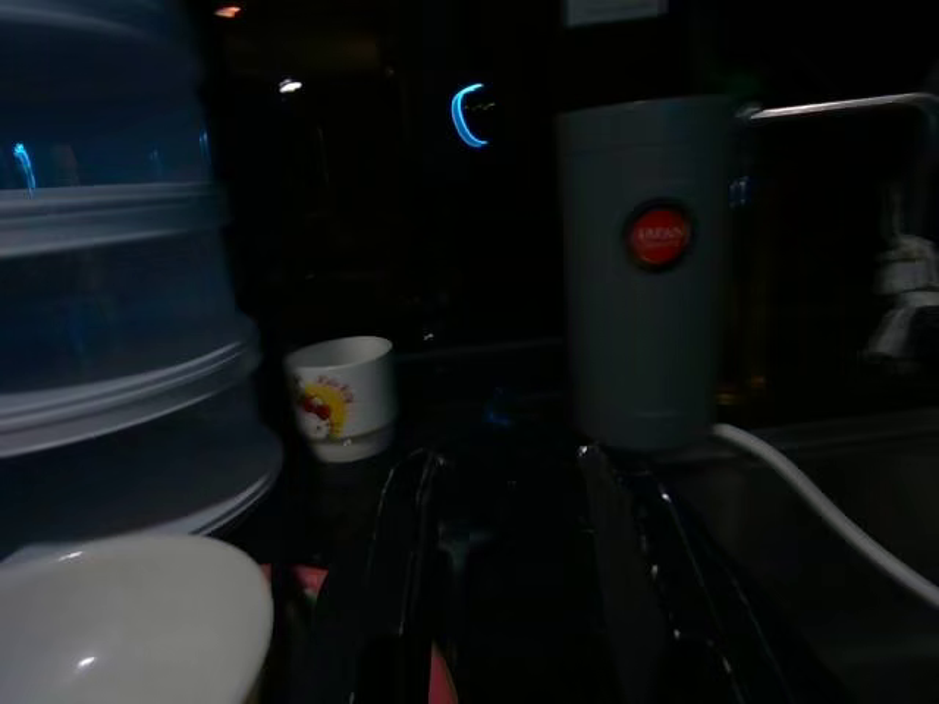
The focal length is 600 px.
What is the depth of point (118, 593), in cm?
24.1
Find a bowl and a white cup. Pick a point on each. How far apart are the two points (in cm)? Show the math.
Bowl: pixel (125, 619), depth ≈ 23.4 cm
White cup: pixel (341, 377), depth ≈ 44.4 cm
Difference in the image plane ≈ 9.4 cm
Depth difference = 44.4 - 23.4 = 21.0 cm
Distance = √(difference in the image plane² + depth difference²) = √(9.4² + 21.0²) = 23.0 cm
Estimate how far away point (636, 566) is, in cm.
7.6
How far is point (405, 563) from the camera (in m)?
0.072
